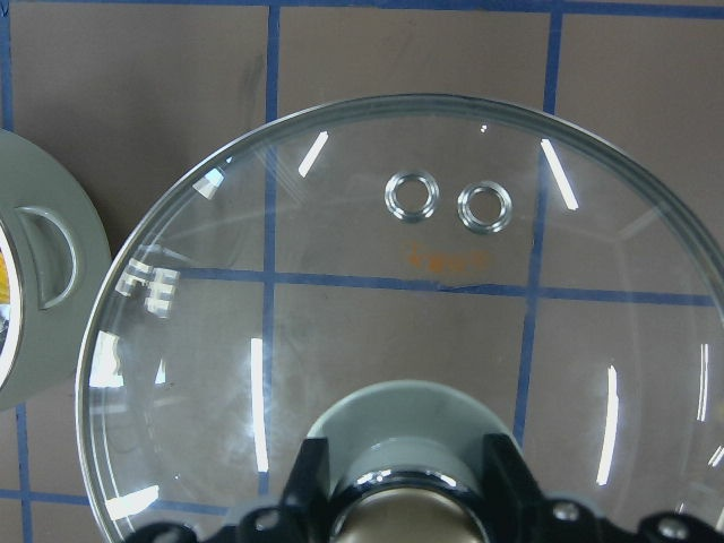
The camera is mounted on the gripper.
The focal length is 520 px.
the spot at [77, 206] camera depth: 0.424 metres
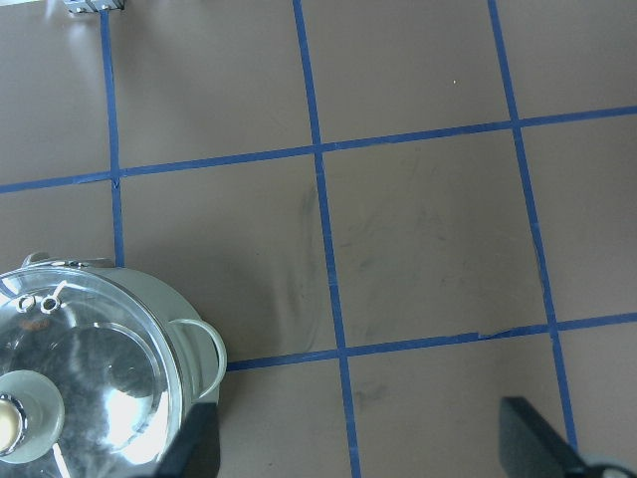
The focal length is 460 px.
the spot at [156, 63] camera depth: 0.563 metres
